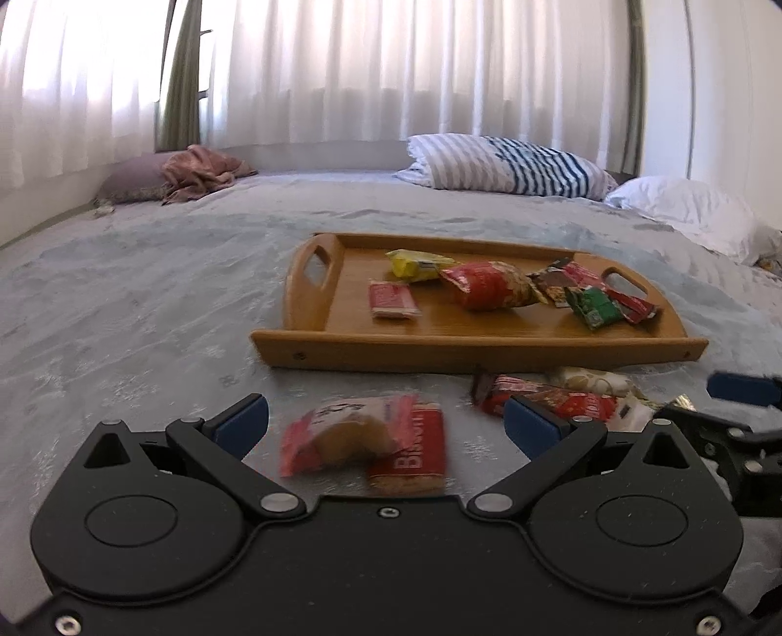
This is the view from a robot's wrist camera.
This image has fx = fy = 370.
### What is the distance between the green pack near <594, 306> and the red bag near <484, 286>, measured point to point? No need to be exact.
106mm

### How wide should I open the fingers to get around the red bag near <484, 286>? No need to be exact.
43mm

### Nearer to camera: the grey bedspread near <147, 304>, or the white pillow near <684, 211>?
the grey bedspread

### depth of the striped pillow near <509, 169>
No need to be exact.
1221mm

